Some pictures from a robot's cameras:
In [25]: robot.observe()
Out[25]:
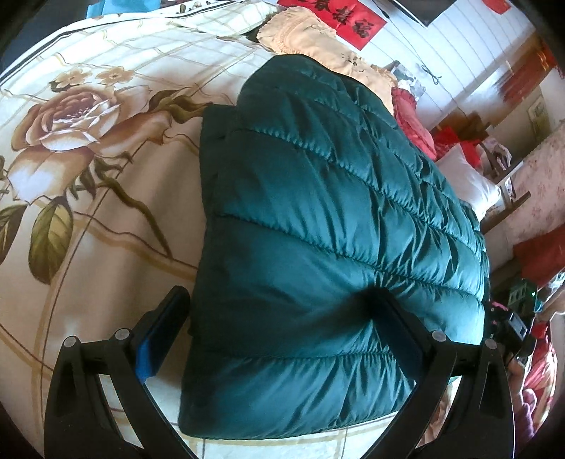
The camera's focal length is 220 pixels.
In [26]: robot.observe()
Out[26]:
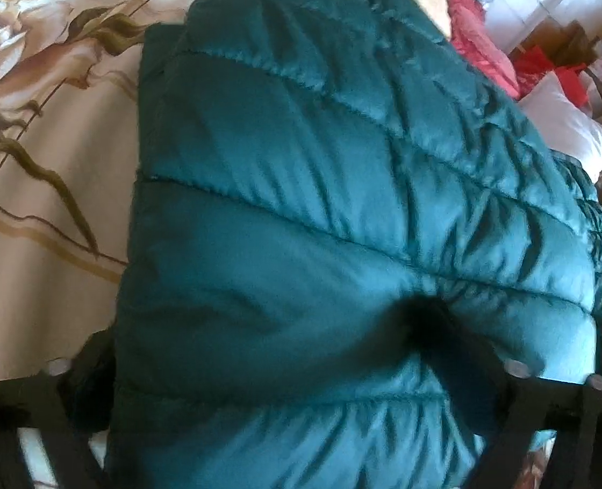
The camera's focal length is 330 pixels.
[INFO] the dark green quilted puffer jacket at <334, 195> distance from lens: 0.090 m
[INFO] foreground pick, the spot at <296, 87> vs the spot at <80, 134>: the spot at <296, 87>
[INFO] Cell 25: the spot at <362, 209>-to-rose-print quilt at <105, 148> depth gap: 0.026 m
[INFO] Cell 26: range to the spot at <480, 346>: 0.081 m
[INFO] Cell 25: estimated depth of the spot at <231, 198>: 0.084 m
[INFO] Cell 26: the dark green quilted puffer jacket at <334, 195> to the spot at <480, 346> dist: 0.061 m
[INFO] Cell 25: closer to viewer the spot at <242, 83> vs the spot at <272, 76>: the spot at <272, 76>
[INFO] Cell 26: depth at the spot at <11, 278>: 0.089 m
